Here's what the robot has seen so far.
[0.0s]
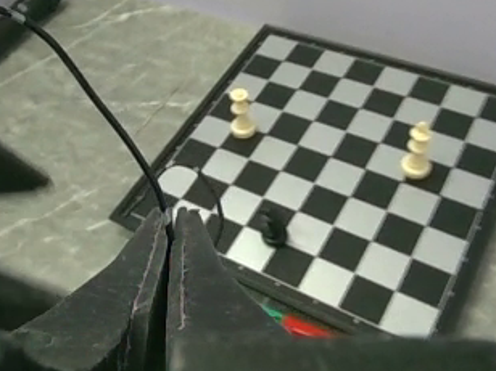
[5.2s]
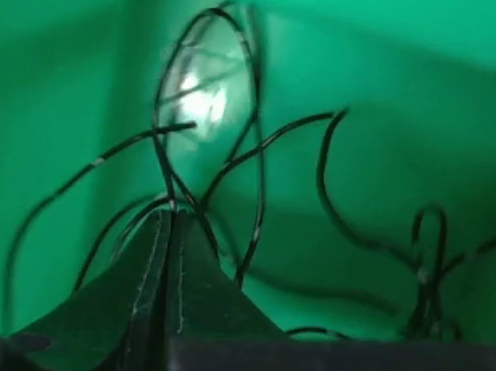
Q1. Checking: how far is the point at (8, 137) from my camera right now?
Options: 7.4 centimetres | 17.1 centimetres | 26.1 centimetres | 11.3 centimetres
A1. 11.3 centimetres

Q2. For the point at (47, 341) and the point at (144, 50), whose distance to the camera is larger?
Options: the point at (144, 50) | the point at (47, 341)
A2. the point at (144, 50)

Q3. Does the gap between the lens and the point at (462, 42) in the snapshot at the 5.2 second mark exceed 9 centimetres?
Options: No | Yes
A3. No

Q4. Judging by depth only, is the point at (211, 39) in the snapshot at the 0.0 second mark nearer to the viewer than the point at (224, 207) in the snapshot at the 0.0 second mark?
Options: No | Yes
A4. No

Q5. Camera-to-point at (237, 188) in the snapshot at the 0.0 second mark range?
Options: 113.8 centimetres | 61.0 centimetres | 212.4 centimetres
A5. 61.0 centimetres

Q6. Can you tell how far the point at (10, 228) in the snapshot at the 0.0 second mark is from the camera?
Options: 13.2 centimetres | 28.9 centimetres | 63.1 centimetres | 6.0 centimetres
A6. 63.1 centimetres

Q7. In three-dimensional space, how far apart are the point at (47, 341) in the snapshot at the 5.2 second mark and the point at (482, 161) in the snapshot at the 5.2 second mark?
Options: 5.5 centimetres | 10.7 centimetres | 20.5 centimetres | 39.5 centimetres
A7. 10.7 centimetres

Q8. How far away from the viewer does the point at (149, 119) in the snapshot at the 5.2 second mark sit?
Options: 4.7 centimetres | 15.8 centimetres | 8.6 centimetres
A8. 15.8 centimetres

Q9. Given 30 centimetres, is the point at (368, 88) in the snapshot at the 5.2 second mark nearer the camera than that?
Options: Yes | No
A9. Yes

